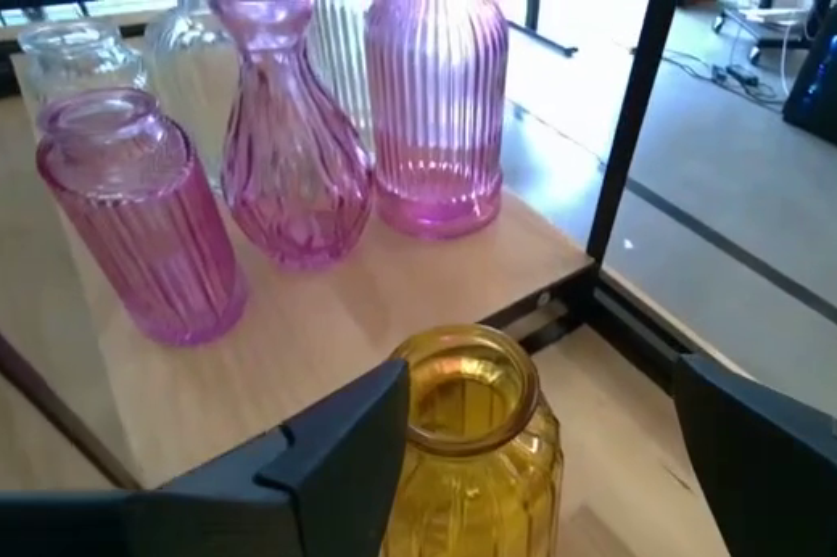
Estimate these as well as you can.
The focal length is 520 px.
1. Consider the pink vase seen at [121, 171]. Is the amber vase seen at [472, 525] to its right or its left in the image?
right
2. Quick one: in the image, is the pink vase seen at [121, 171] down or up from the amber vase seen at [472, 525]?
up
